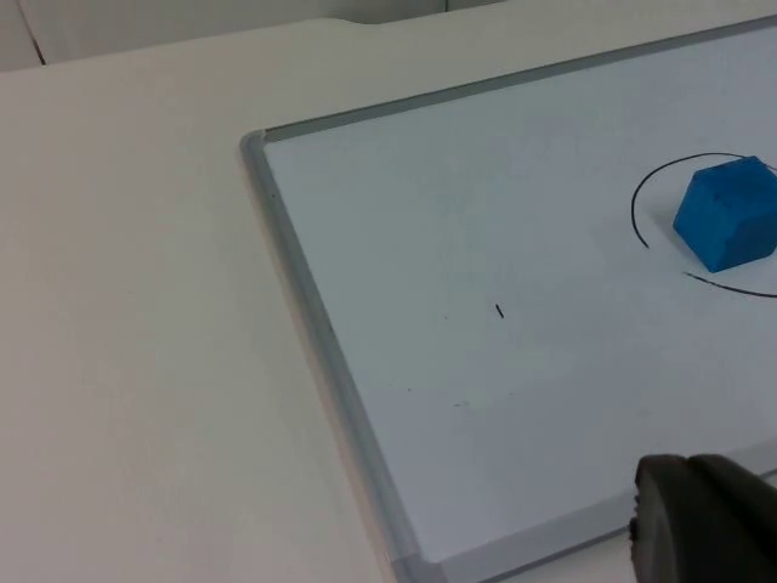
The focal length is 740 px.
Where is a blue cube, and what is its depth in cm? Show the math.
Pixel: (729, 211)
Edge pixels: (715, 167), (743, 264)
Size in the image = sqrt((743 - 715)**2 + (264 - 167)**2) = 101 px
True size ~ 6.8 cm
Distance = focal length * true size / size in the image = 740 * 6.8 / 101 = 49.8 cm
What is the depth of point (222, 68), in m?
0.670
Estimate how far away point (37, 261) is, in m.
0.517
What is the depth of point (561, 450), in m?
0.419
